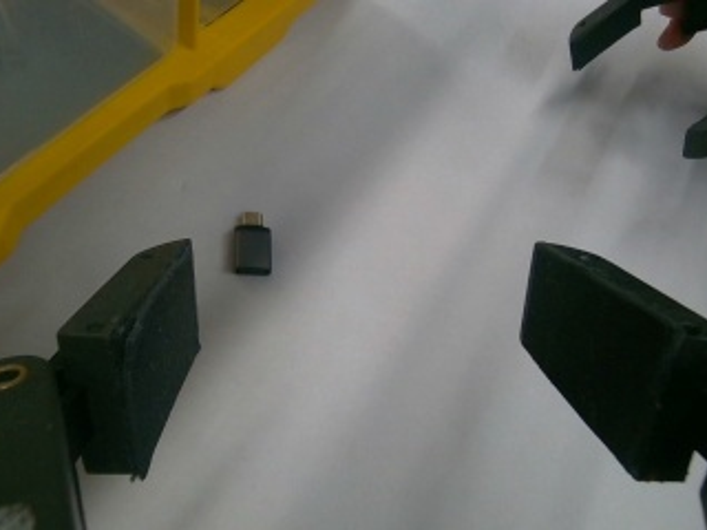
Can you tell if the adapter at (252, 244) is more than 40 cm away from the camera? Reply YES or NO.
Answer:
NO.
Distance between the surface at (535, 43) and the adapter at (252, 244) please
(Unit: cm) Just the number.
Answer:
23.7
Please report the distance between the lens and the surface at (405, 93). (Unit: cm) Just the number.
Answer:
25.7
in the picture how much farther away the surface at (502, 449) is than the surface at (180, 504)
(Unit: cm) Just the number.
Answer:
4.1
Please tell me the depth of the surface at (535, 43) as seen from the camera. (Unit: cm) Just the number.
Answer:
30.8
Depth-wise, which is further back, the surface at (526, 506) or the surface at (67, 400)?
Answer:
surface at (526, 506)
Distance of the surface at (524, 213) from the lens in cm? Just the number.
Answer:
24.3
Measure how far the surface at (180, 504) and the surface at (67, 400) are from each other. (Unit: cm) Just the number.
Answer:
10.0
